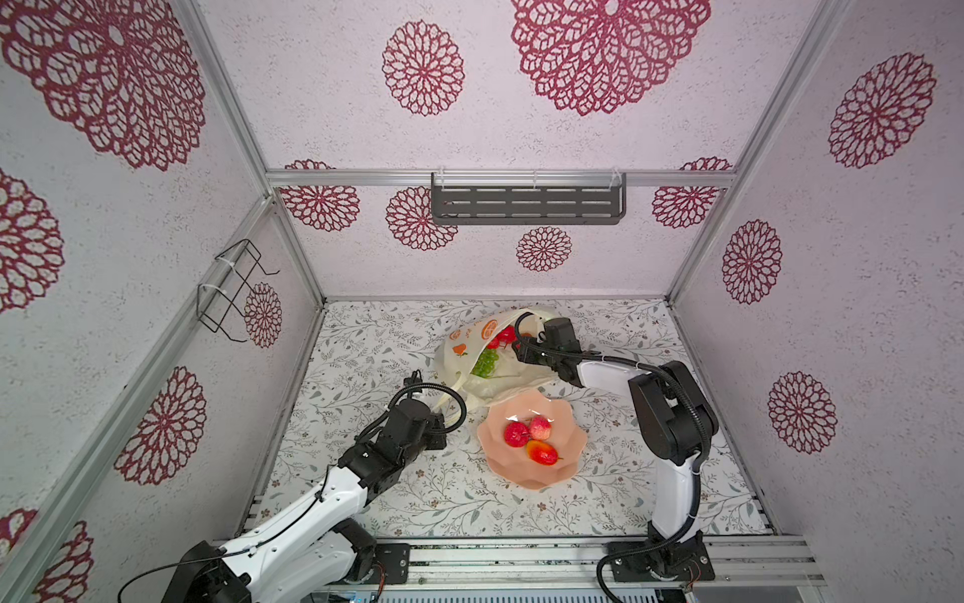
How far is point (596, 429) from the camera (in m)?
0.950
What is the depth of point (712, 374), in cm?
110.7
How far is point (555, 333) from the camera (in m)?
0.819
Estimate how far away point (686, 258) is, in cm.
115.7
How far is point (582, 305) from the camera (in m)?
1.227
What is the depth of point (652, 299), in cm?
124.9
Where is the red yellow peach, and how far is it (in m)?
(541, 428), 0.885 m
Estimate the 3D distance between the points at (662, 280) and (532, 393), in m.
0.655
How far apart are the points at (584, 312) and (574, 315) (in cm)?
3.6
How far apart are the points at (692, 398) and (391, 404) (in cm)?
47.2
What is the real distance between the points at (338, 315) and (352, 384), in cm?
27.1
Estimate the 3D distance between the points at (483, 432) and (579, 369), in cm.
29.4
